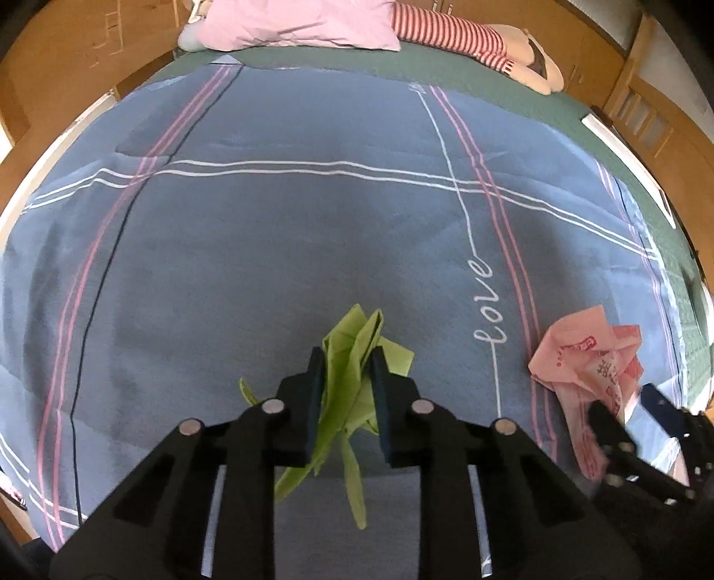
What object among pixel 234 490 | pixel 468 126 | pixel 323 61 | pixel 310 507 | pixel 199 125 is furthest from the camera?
pixel 323 61

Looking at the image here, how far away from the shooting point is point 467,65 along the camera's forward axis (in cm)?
50.3

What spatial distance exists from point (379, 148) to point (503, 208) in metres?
0.130

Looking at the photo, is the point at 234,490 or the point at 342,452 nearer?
the point at 234,490

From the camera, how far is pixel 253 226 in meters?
0.180

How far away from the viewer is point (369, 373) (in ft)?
0.369

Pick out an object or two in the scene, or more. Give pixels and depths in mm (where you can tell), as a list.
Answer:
- green sheet (446, 75): 409 mm
- crumpled green paper (352, 379): 113 mm
- pink pillow (294, 22)
- blue striped bedspread (267, 249): 173 mm

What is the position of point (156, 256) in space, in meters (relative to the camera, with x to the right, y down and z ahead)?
(-0.137, -0.022, 0.162)

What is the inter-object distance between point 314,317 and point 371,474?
0.092 metres

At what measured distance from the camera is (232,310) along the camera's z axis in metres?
0.151

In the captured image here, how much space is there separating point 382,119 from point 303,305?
236mm

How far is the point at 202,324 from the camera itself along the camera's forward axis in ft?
0.476

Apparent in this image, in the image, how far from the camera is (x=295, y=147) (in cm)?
22.7

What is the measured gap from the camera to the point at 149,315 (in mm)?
143

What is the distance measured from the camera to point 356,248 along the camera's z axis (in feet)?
0.588

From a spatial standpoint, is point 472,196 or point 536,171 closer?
point 472,196

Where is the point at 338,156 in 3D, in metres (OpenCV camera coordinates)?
(-0.007, -0.116, 0.224)

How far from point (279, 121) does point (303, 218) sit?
0.150 m
